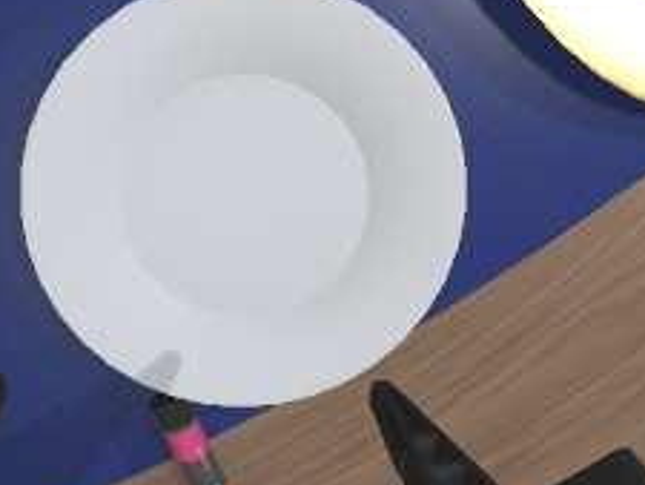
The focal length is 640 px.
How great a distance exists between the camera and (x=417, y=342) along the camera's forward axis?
0.306m

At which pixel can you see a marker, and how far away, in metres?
[204, 477], 0.293 metres

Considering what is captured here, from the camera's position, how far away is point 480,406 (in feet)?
1.068

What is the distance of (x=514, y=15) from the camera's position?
0.266 metres

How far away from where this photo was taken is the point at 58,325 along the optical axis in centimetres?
27.6

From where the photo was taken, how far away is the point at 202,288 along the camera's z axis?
0.277 meters

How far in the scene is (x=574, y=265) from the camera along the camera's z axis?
30.8cm

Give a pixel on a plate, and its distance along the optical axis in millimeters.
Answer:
(242, 190), 266 millimeters
